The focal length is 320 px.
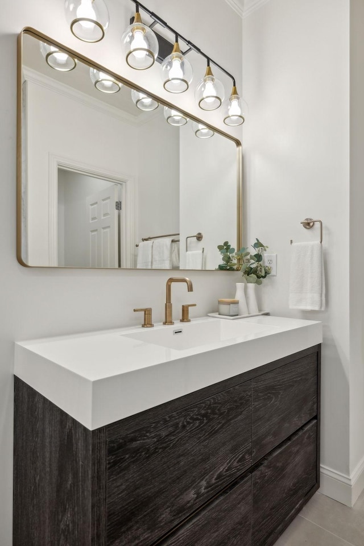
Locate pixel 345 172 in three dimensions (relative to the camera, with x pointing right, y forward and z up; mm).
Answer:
(786, 1549, 483)

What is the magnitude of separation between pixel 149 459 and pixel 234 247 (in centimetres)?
134

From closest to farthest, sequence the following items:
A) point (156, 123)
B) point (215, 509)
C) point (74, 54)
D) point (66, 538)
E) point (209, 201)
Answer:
1. point (66, 538)
2. point (215, 509)
3. point (74, 54)
4. point (156, 123)
5. point (209, 201)

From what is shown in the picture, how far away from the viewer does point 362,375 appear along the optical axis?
1.69 meters

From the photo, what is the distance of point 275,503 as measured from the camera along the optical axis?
4.01 ft

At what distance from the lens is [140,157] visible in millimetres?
1410

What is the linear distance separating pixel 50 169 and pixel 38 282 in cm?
40

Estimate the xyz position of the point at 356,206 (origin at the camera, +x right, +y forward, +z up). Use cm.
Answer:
(86, 158, 33)

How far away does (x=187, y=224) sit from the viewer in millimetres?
1642

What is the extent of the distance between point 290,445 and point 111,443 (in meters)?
0.91

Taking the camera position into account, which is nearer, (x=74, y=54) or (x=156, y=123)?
(x=74, y=54)

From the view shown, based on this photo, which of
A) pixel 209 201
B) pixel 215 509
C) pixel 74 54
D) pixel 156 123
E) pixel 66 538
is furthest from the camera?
pixel 209 201

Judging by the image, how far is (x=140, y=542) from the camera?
0.78 meters

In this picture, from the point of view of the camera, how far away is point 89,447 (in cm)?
69

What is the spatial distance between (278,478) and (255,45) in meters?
2.28

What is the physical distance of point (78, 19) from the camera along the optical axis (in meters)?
1.11

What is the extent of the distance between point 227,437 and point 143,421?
36 centimetres

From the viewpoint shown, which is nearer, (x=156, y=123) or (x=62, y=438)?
(x=62, y=438)

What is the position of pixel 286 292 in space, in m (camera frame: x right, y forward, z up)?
(0.58, 1.79, -0.11)

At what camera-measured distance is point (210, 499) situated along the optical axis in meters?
0.95

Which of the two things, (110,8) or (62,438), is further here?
(110,8)

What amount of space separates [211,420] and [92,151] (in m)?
1.05

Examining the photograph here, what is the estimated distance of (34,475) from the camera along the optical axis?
0.93 meters
